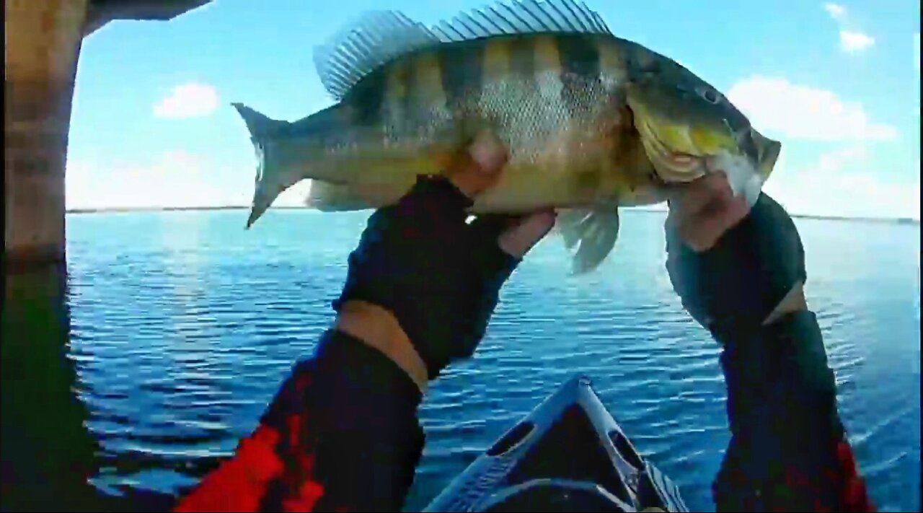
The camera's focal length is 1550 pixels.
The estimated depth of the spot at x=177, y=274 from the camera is 1.060 m.
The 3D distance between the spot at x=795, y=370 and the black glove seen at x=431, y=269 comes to 0.215 m.
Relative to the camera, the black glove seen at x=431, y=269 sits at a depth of 0.881 m.
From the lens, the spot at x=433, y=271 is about 0.881 m away.
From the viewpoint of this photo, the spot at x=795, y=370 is 0.885 m away.
